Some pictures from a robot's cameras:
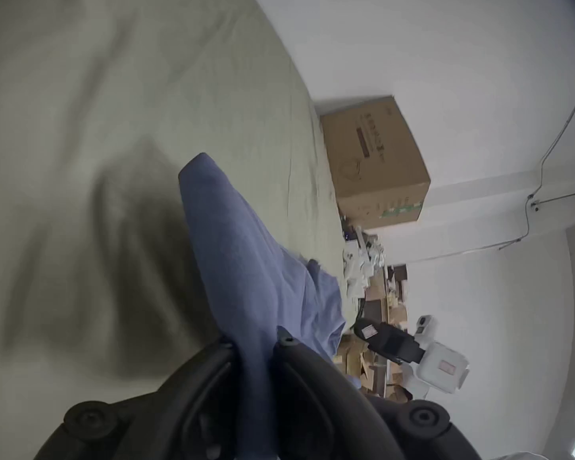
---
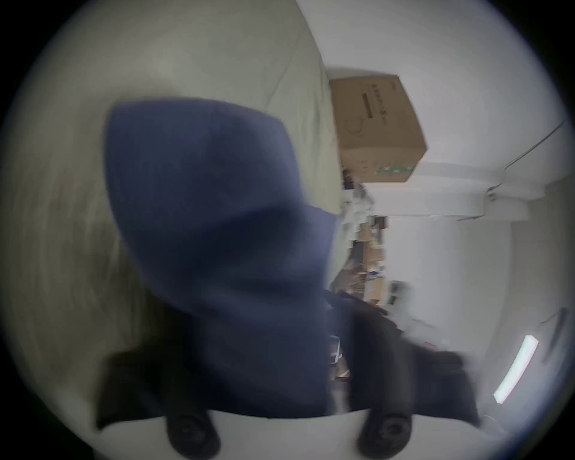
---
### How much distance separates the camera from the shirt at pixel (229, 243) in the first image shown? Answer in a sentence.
Its depth is about 10.6 centimetres.

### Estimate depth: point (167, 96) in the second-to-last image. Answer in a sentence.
The camera is 14.7 centimetres from point (167, 96) in the second-to-last image.

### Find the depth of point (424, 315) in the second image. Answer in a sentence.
Its depth is about 228.4 centimetres.

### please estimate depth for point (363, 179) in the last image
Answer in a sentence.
It's about 115.3 centimetres away.

